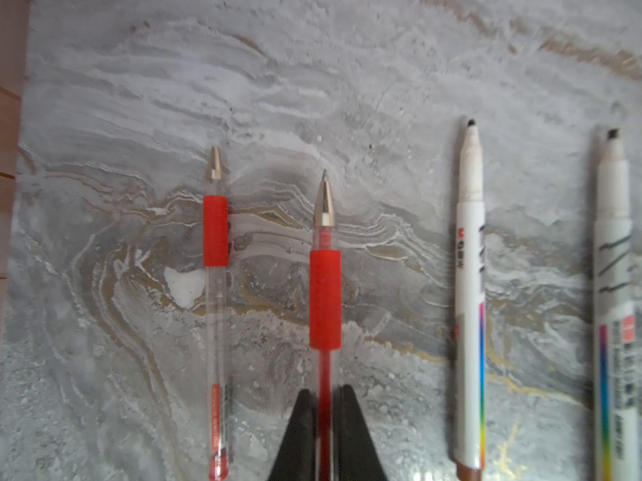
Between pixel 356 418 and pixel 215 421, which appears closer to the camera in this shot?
pixel 356 418

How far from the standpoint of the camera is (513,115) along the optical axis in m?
0.11

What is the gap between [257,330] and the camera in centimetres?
12.1

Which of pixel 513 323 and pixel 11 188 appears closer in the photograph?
pixel 513 323

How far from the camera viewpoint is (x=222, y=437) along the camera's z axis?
113mm

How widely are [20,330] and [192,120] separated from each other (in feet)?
0.44

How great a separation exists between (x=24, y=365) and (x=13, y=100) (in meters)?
0.13

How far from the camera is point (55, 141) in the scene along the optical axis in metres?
0.15

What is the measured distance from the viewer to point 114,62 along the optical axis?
14.5cm

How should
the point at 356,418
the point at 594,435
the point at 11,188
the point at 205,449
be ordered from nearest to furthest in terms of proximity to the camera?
the point at 356,418
the point at 594,435
the point at 205,449
the point at 11,188

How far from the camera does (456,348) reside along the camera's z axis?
0.343ft

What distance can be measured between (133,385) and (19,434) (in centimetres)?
6.8

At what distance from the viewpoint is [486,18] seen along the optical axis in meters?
0.12

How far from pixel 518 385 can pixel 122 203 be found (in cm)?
19.4

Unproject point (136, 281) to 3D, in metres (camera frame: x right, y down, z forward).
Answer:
(-0.090, 0.019, 0.132)

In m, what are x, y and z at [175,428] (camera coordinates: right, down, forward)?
(-0.067, 0.081, 0.123)

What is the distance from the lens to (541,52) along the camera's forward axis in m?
0.12

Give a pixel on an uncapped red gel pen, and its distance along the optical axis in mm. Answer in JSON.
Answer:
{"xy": [325, 292], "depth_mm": 86}
